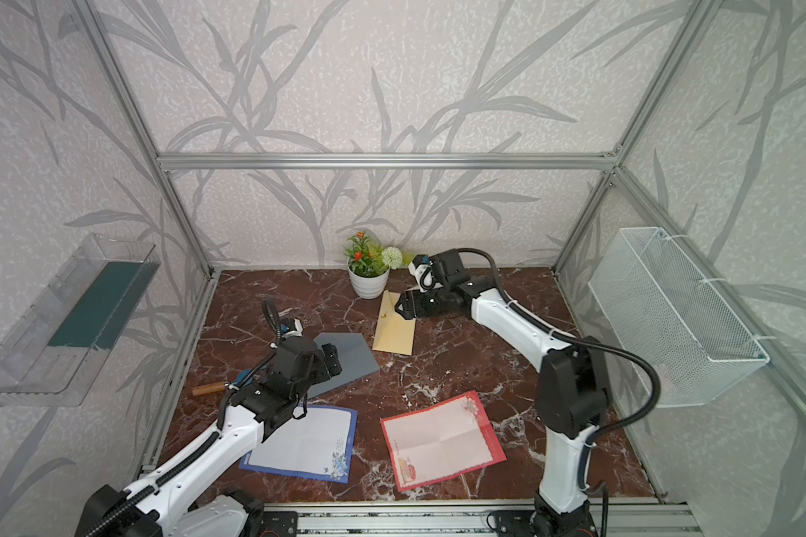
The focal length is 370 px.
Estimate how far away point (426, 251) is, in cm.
122.8
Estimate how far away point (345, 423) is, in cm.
89.4
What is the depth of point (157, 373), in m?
1.004
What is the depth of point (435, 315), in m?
0.860
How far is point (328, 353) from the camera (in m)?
0.754
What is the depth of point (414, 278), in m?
0.865
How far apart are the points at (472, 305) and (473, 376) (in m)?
0.370
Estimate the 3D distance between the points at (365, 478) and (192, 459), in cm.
45.8
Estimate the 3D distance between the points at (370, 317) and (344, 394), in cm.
25.7
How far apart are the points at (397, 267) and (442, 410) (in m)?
0.409
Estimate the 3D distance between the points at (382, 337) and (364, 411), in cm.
22.4
